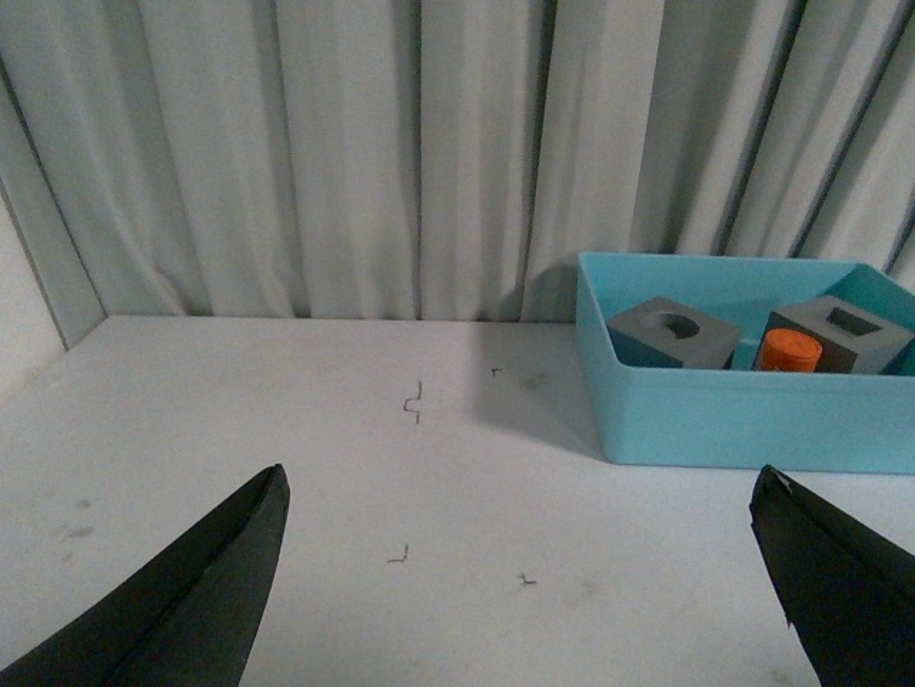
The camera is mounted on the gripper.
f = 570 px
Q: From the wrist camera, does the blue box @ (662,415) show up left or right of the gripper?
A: Hmm, right.
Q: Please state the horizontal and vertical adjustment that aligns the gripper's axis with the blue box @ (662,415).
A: The gripper should go 15.3 centimetres right and 19.7 centimetres down.
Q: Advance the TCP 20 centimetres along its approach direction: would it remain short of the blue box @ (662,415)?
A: Yes.
